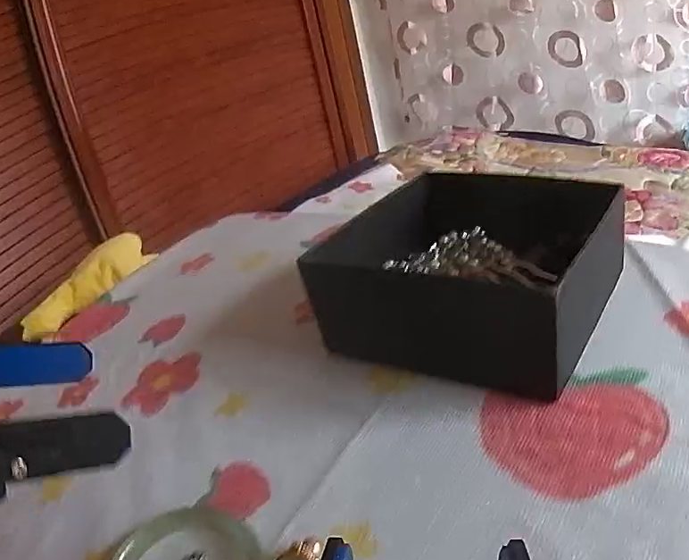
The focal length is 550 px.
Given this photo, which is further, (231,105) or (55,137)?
(231,105)

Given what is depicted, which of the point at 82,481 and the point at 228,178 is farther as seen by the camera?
the point at 228,178

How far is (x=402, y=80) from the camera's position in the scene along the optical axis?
7.502 ft

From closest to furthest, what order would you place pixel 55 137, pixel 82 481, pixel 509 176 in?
pixel 82 481
pixel 509 176
pixel 55 137

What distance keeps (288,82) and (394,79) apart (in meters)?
1.142

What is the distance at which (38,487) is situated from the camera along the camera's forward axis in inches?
10.12

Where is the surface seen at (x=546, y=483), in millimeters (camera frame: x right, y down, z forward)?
(73, 72, 180)

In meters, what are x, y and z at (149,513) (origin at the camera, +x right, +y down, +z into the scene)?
(-0.090, 0.098, 0.219)

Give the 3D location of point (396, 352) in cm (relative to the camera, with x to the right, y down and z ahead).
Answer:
(2.4, 3.4, 25.6)

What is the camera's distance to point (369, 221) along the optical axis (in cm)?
30.6

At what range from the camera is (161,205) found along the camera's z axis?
3.413 feet

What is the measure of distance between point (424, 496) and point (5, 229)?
88.8 cm

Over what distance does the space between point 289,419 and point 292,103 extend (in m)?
1.174

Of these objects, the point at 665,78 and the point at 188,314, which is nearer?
the point at 188,314

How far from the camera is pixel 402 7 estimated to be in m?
2.108

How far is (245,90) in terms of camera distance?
1.184 m

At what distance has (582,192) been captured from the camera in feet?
0.931

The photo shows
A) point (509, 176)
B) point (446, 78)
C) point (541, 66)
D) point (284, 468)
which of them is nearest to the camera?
point (284, 468)

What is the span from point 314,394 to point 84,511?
0.131m

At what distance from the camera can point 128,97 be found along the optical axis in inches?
37.41

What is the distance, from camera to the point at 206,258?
474 mm

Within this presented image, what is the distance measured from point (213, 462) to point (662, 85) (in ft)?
6.722

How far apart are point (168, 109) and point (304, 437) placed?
953 mm
